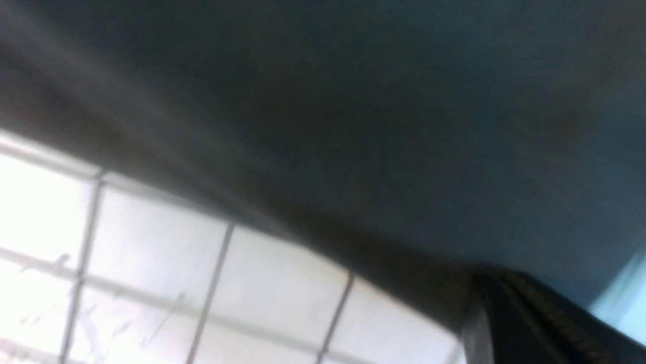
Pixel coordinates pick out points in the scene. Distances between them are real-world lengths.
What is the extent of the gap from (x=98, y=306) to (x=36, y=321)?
2.5cm

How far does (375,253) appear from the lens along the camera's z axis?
0.150 m

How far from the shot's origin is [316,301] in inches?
6.35

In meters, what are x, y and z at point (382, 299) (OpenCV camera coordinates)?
(0.017, 0.038, 0.159)

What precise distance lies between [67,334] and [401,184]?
0.436 feet

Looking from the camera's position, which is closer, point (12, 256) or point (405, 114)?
point (405, 114)

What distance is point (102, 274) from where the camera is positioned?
16.2 centimetres

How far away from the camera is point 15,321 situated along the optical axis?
6.60 inches

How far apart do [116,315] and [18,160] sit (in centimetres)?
6.3

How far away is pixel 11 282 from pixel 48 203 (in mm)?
35

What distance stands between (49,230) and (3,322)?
42 millimetres

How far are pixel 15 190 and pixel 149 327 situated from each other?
66 mm

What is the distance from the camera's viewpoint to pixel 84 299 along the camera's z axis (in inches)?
6.49

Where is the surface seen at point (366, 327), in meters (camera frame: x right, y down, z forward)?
(0.012, 0.049, 0.162)

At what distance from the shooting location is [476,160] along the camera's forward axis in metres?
0.141

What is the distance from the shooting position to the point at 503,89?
0.136 m

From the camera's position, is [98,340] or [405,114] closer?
[405,114]

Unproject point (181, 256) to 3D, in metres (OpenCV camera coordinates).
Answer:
(-0.052, 0.023, 0.160)

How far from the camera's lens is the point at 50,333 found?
0.168m

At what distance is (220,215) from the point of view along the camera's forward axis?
0.156 metres
